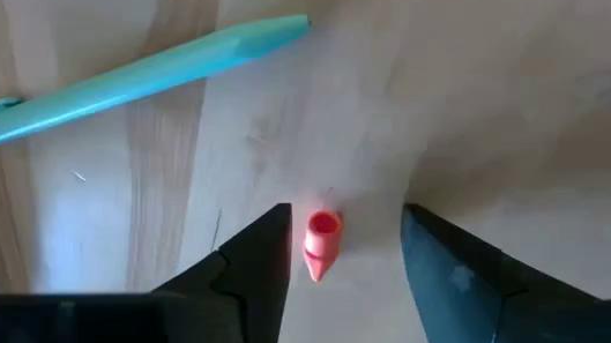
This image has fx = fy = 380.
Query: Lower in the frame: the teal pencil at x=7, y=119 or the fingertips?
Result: The fingertips are lower in the frame.
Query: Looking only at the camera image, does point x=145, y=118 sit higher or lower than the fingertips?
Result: In the camera image, point x=145, y=118 appears higher than the fingertips.
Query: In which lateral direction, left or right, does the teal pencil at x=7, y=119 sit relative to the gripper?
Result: Left, that's it.
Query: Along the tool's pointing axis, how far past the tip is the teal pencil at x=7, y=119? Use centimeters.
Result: Approximately 0.8 cm.
